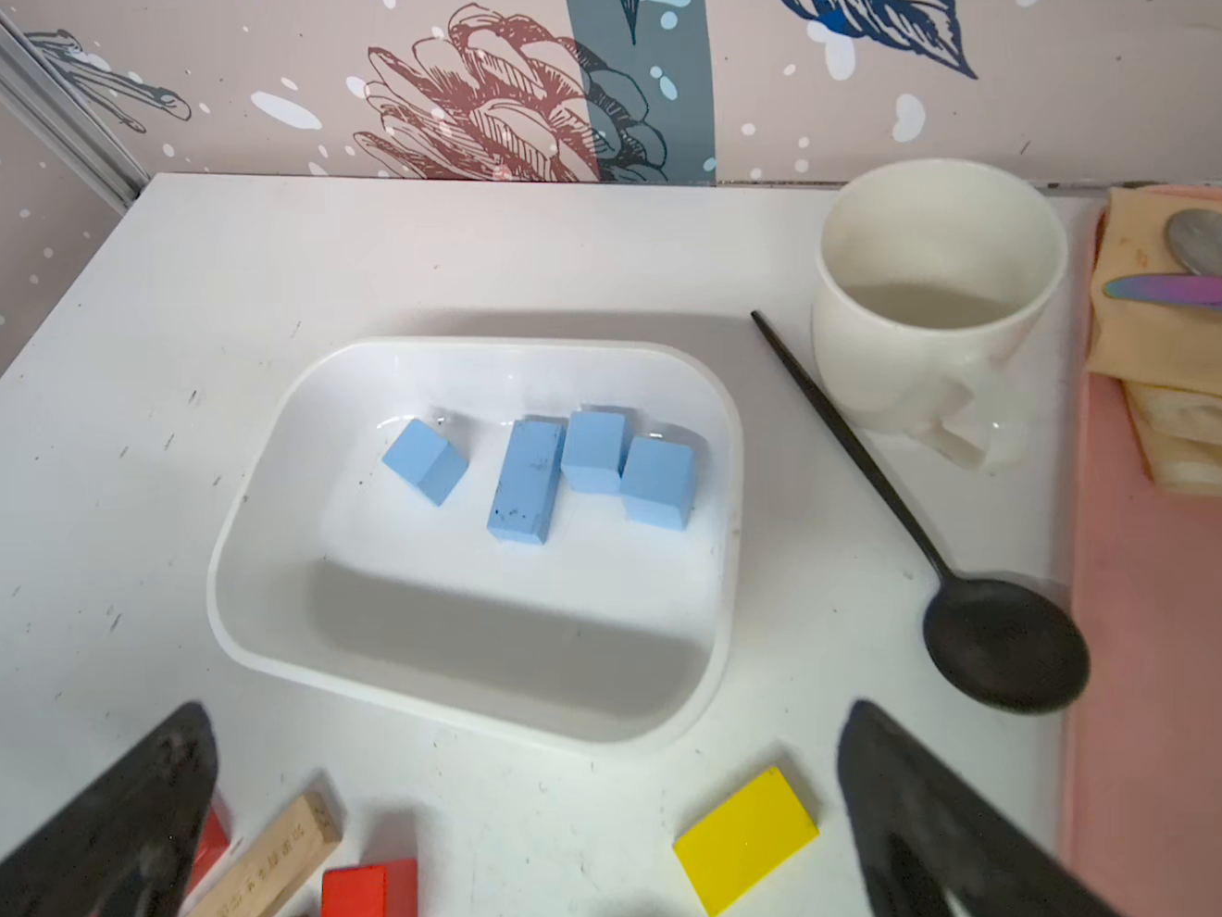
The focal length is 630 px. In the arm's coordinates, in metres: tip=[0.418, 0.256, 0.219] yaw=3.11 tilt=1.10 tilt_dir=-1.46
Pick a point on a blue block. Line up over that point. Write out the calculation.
Blue block: at (535, 440)
Spot straight below the gripper: (664, 812)
Offset right in the image ≈ -0.049 m
Offset up in the image ≈ 0.159 m
Image right, in the arm's axes = (cos(yaw), sin(yaw)) = (cos(3.11), sin(3.11)) = (-1.000, 0.032)
Image up, in the arm's axes = (-sin(yaw), cos(yaw)) = (-0.032, -1.000)
Move = offset right × image right + offset up × image up = -0.049 × (-1.000, 0.032) + 0.159 × (-0.032, -1.000) = (0.044, -0.161) m
New position = tip + move = (0.418, 0.256) + (0.044, -0.161) = (0.462, 0.095) m
Distance to move = √(0.044² + (-0.161)²) = 0.167 m
Already lined up (within 0.02 m)? 0.167 ≥ 0.02, so no
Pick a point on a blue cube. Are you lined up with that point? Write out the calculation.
Blue cube: at (658, 483)
Spot straight below the gripper: (664, 812)
Offset right in the image ≈ 0.015 m
Offset up in the image ≈ 0.120 m
Image right, in the arm's axes = (cos(yaw), sin(yaw)) = (cos(3.11), sin(3.11)) = (-1.000, 0.032)
Image up, in the arm's axes = (-sin(yaw), cos(yaw)) = (-0.032, -1.000)
Move = offset right × image right + offset up × image up = 0.015 × (-1.000, 0.032) + 0.120 × (-0.032, -1.000) = (-0.019, -0.120) m
New position = tip + move = (0.418, 0.256) + (-0.019, -0.120) = (0.399, 0.136) m
Distance to move = √((-0.019)² + (-0.120)²) = 0.121 m
Lined up (within 0.02 m)? 0.121 ≥ 0.02, so no
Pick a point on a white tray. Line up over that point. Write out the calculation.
White tray: at (368, 595)
Spot straight below the gripper: (664, 812)
Offset right in the image ≈ -0.149 m
Offset up in the image ≈ 0.093 m
Image right, in the arm's axes = (cos(yaw), sin(yaw)) = (cos(3.11), sin(3.11)) = (-1.000, 0.032)
Image up, in the arm's axes = (-sin(yaw), cos(yaw)) = (-0.032, -1.000)
Move = offset right × image right + offset up × image up = -0.149 × (-1.000, 0.032) + 0.093 × (-0.032, -1.000) = (0.146, -0.098) m
New position = tip + move = (0.418, 0.256) + (0.146, -0.098) = (0.564, 0.158) m
Distance to move = √(0.146² + (-0.098)²) = 0.176 m
Already lined up (within 0.02 m)? 0.176 ≥ 0.02, so no
